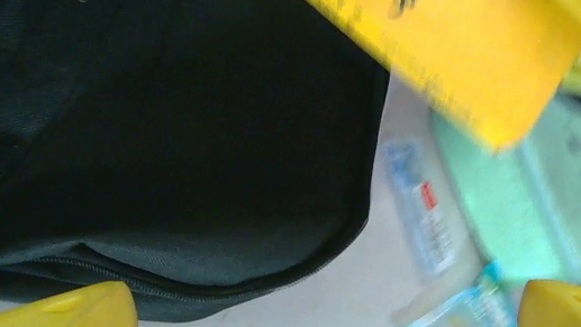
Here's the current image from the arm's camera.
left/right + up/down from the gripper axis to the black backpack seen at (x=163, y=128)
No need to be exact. 89 mm left, then 31 mm down
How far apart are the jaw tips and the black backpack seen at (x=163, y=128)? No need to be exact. 176 mm
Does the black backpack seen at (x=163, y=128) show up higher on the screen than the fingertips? yes
